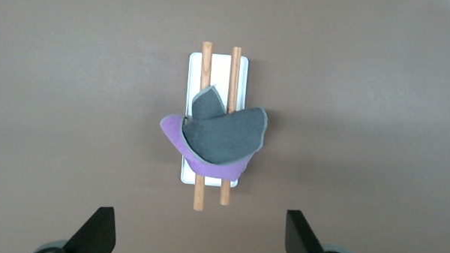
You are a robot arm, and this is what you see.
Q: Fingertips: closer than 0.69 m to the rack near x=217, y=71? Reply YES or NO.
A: YES
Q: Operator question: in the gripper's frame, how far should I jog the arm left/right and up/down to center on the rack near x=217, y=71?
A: 0.006 m right; 0.110 m up
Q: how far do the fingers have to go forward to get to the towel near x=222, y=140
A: 0.250 m
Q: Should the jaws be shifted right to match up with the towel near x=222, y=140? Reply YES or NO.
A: YES
